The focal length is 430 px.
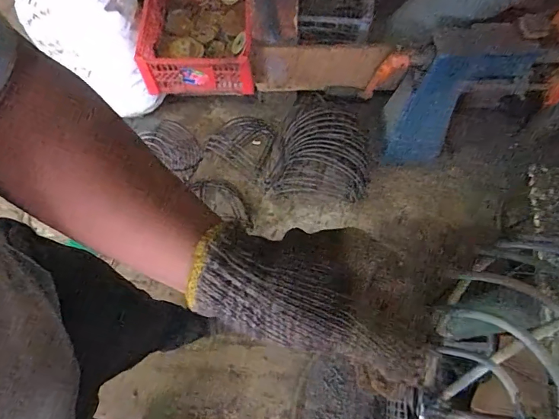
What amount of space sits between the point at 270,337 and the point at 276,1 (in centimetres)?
111.9

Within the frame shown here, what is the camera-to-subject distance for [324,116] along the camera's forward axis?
1279 mm

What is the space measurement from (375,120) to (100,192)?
105.0 centimetres

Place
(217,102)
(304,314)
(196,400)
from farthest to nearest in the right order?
(217,102) > (196,400) > (304,314)

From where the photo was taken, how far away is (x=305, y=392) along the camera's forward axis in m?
1.09

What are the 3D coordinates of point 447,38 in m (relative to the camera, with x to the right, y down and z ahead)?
(0.414, -0.422, 1.051)

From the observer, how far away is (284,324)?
0.23 metres

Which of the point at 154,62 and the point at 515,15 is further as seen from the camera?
the point at 154,62

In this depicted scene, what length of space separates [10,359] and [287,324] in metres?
0.17

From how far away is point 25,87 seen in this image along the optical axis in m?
0.26

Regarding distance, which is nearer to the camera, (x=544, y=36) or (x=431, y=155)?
(x=544, y=36)

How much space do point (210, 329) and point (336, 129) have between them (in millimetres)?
664

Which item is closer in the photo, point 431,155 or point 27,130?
point 27,130

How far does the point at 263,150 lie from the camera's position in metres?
1.32

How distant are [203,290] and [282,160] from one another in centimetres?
107.0

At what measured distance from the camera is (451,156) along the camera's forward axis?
127.0 centimetres

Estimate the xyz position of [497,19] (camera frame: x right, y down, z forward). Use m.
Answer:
(0.522, -0.455, 1.019)

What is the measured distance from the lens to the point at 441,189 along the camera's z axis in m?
1.31

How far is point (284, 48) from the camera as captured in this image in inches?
45.52

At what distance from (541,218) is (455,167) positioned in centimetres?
103.6

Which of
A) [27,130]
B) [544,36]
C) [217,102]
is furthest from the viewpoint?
[217,102]

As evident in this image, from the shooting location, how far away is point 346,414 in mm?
1054

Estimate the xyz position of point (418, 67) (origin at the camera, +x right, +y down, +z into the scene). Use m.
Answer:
(0.346, -0.353, 1.059)
